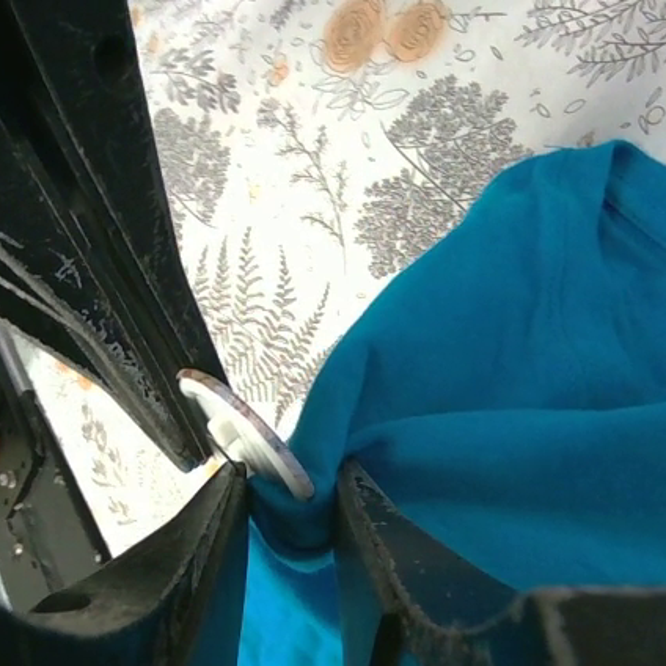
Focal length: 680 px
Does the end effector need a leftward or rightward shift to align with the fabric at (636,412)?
To line up with the fabric at (636,412), the gripper must shift right.
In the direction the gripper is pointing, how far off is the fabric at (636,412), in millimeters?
The gripper's remaining advance to be level with the fabric at (636,412) is 14 mm.
